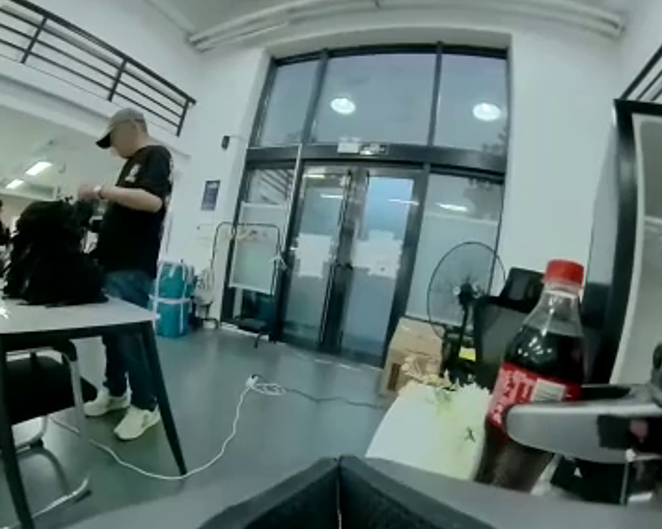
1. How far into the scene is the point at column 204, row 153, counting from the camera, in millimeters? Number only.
4025
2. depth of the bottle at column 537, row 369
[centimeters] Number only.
15.0
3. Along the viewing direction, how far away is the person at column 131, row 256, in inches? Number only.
48.1
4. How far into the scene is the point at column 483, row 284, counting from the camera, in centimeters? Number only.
285.4
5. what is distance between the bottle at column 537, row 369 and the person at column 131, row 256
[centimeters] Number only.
153.9
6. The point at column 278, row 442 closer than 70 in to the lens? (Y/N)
Y
